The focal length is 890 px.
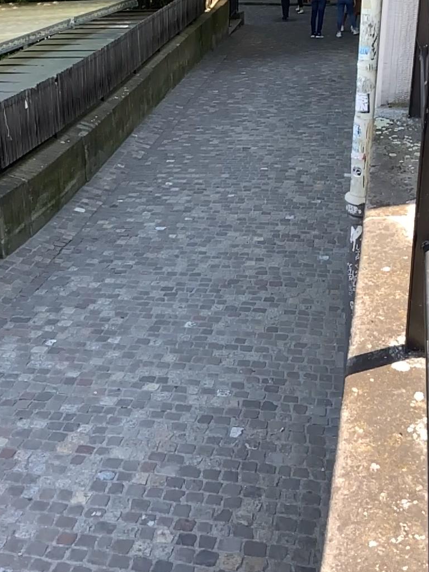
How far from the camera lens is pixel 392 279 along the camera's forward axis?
8.87ft

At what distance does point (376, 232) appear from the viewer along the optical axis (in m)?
2.92

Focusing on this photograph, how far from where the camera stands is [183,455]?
489 centimetres

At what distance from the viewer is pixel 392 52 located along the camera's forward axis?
12.6ft

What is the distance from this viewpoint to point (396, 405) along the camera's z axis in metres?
2.22

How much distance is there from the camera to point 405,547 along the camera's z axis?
182cm

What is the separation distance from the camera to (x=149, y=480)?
4669 mm
